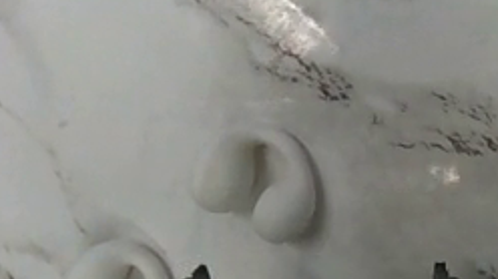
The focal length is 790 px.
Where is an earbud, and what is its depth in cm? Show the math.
Location: (229, 171)
Opposite edges: (210, 152), (317, 207)
Apparent span = sqrt((317 - 210)^2 + (207 - 152)^2) = 120 px
Actual span: about 2.7 cm
Depth = focal length * actual span / apparent span = 790 * 2.7 / 120 = 17.8 cm
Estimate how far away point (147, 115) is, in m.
0.185
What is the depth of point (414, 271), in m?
0.164
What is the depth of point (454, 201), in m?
0.158
